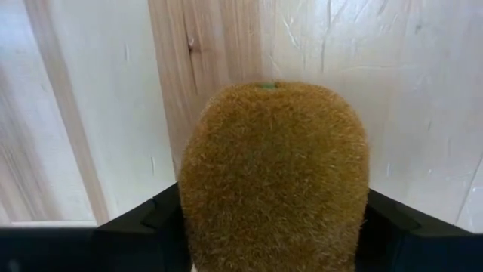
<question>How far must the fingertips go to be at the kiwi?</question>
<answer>about 43 mm</answer>
